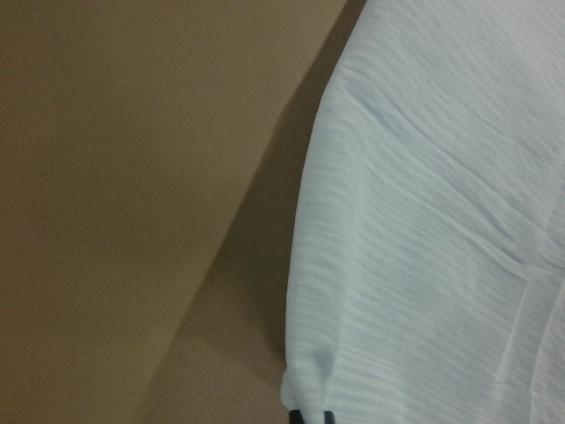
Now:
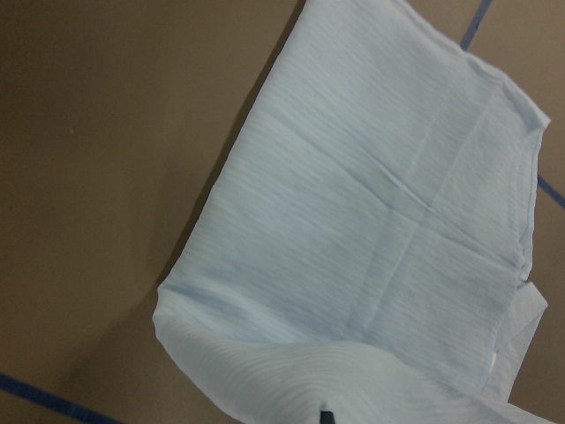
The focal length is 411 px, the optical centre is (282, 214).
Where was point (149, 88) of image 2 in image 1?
out of view
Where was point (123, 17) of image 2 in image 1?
out of view
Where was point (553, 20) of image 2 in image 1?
out of view
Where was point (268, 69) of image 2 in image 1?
out of view
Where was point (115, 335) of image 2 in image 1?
out of view
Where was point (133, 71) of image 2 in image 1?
out of view
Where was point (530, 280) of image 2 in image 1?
out of view
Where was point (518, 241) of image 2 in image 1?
out of view
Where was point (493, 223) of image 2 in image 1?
out of view
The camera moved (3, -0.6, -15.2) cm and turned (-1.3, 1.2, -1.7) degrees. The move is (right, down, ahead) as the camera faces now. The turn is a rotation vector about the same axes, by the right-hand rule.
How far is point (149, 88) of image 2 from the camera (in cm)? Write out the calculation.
Same point in image 1: out of view, so can't triangulate
Estimated depth ≈ 31.3 cm
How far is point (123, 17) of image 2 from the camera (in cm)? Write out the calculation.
Same point in image 1: out of view, so can't triangulate
Estimated depth ≈ 30.4 cm
